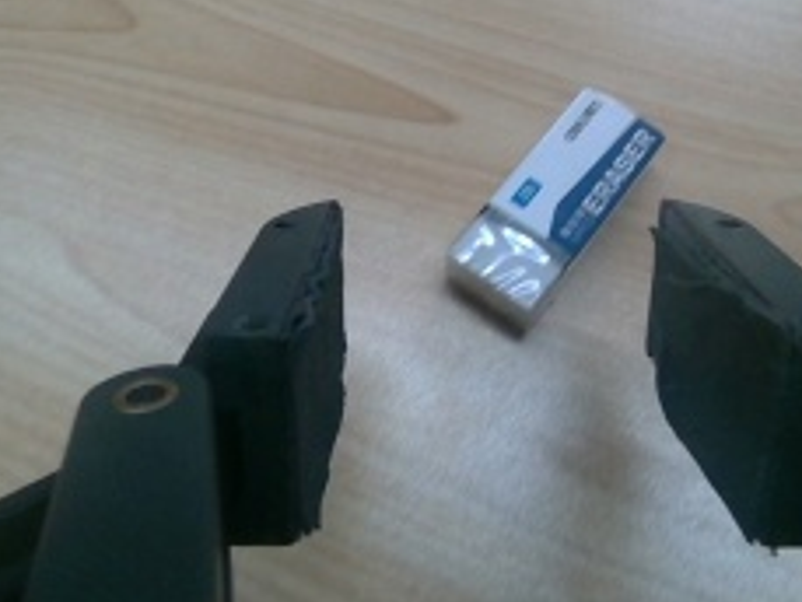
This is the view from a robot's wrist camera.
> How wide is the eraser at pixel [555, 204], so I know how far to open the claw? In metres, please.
0.017 metres.
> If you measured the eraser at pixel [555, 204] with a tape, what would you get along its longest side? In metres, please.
0.044 metres.
